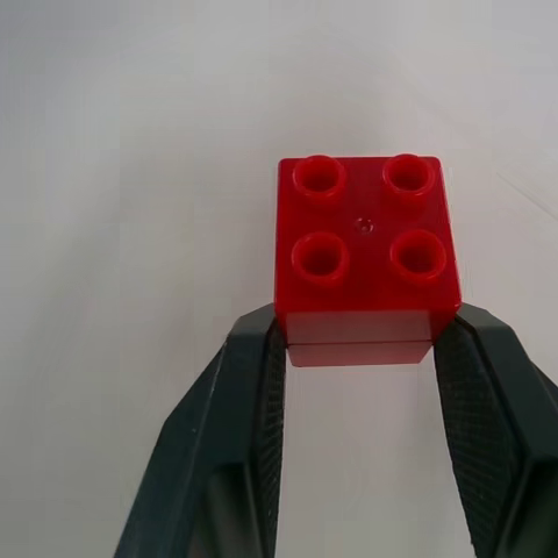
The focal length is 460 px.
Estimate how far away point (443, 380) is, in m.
0.088
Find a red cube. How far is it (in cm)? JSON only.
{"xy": [364, 259], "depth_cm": 8.1}
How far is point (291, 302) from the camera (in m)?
0.079
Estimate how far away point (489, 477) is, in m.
0.065
